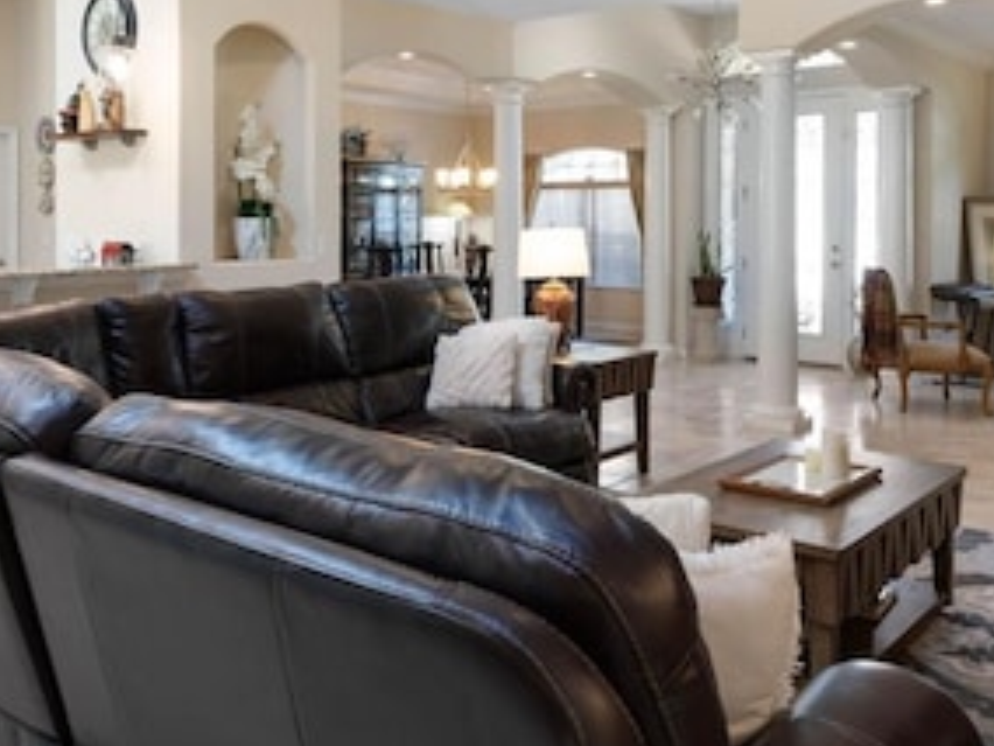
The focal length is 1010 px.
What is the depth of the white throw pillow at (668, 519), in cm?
141.6
